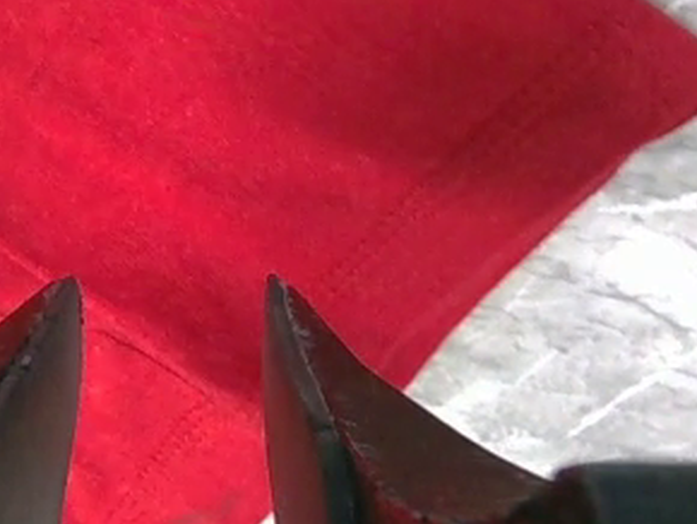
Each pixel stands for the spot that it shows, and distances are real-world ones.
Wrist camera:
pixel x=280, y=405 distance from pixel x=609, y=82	10 cm
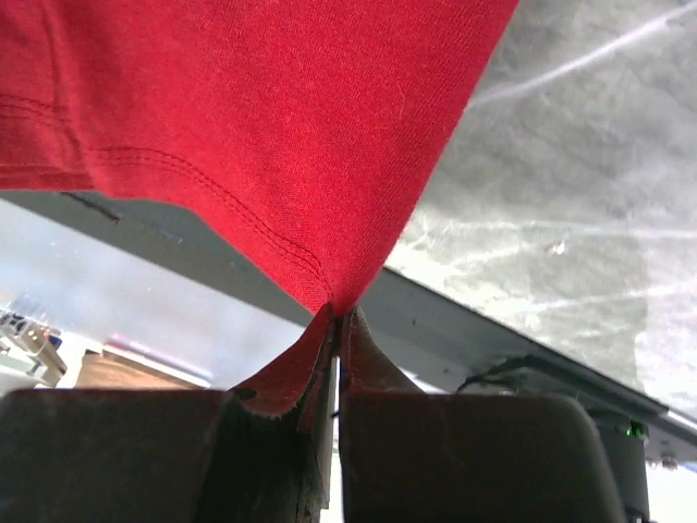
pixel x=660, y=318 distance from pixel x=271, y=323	26 cm
